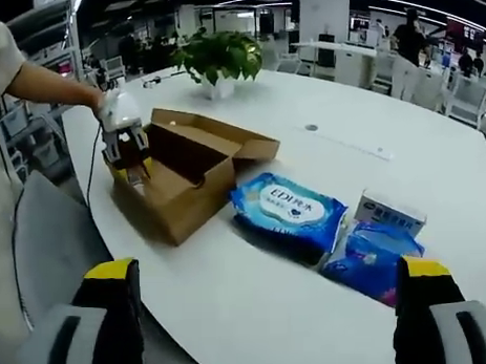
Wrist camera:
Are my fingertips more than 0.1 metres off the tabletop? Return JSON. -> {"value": true}
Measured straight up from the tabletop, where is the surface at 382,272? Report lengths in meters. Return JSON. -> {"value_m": 0.047}
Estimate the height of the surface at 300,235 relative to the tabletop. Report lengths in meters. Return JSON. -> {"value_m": 0.048}
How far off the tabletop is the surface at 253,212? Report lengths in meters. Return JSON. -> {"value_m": 0.042}
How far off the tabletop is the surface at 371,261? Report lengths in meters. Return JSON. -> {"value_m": 0.053}
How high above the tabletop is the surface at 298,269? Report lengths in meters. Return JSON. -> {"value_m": 0.000}
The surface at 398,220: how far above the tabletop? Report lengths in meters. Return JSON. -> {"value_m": 0.048}
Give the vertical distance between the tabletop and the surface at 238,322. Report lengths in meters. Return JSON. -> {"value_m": 0.000}
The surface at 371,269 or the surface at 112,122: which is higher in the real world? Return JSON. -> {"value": "surface at 112,122"}
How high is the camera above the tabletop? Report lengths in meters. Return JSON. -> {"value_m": 0.296}
